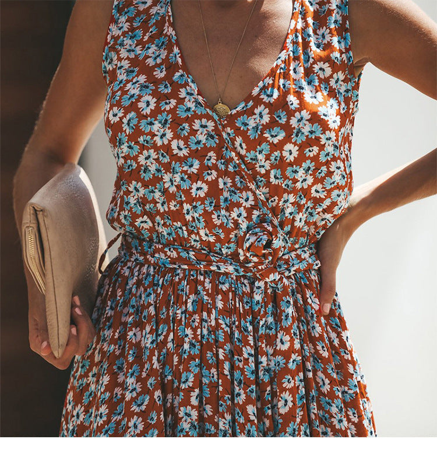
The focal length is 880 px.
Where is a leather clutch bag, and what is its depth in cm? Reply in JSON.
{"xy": [63, 246], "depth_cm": 115.4}
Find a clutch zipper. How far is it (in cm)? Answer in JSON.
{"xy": [34, 257], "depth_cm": 112.4}
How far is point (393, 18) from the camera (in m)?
1.14
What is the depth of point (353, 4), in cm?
115.2
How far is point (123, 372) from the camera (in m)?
1.15
